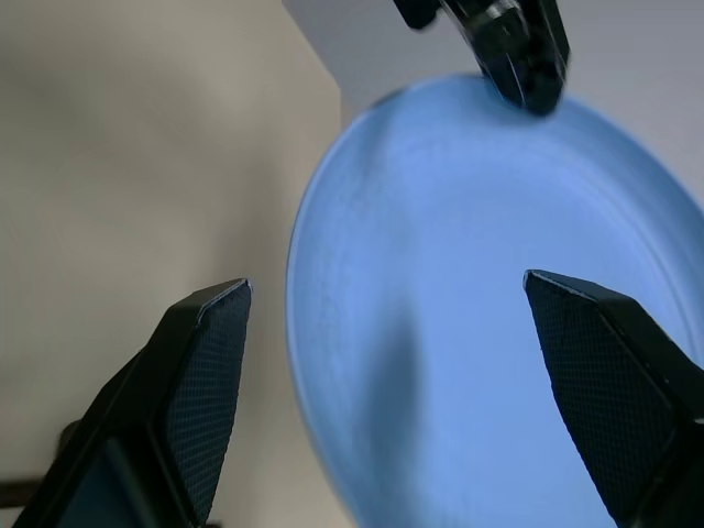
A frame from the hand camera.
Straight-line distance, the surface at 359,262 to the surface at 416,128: 5.8 cm.
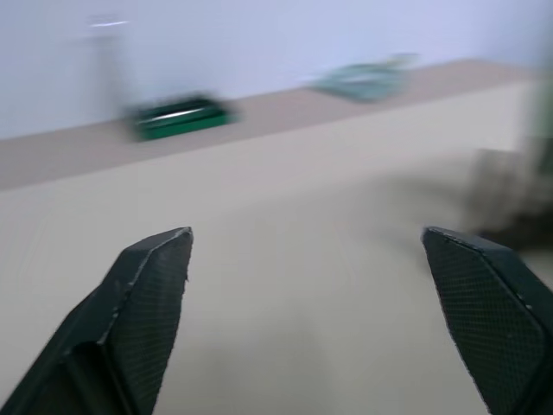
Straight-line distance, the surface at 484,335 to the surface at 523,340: 1.2 cm.
